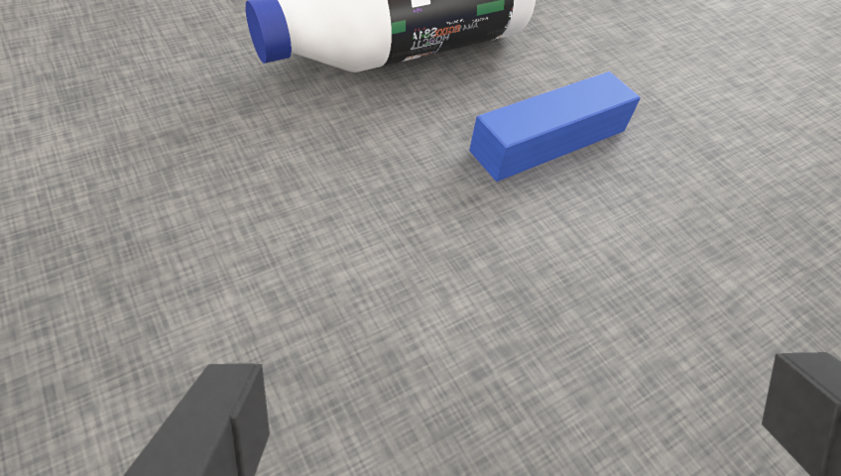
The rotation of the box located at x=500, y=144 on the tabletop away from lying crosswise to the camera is 31°.
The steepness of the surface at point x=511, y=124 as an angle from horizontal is 0°.
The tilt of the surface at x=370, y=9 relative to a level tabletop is 56°.
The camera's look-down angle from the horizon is 52°.
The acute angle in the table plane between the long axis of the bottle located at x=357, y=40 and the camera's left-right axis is 28°.
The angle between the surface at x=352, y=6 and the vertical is 34°.
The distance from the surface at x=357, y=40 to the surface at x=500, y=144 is 9 cm.
